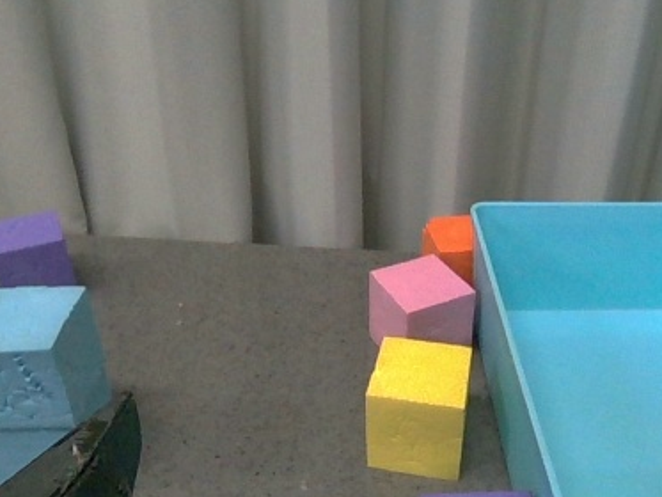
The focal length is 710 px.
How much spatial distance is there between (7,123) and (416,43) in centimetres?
38.2

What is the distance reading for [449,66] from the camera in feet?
2.038

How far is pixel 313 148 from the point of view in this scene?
65.4 centimetres

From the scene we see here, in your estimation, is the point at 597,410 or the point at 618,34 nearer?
the point at 597,410

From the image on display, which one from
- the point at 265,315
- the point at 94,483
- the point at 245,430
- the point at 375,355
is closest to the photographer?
the point at 94,483

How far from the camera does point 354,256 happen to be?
0.692 meters

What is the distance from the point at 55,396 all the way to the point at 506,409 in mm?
265

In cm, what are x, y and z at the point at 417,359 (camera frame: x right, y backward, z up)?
(5.5, -44.8, -7.1)

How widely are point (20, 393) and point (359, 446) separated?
0.693 feet

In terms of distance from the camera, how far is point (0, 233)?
0.612 m

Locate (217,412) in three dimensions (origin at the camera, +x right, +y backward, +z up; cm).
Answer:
(-8.0, -50.3, -11.6)

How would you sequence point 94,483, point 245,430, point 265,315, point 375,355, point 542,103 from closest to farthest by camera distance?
point 94,483, point 245,430, point 375,355, point 265,315, point 542,103

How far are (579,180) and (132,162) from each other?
0.431 meters

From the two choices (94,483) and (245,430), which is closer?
(94,483)

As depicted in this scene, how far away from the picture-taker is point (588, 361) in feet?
1.769

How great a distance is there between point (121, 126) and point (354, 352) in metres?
0.320

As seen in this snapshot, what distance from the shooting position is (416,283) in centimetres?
52.7

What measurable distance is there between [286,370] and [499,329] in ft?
0.598

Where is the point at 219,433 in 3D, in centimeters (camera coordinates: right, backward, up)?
(-7.6, -48.4, -12.7)

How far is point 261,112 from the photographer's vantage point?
2.205ft

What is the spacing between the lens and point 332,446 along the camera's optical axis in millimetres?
471

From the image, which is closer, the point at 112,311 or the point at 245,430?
the point at 245,430

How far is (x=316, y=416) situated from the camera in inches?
19.54
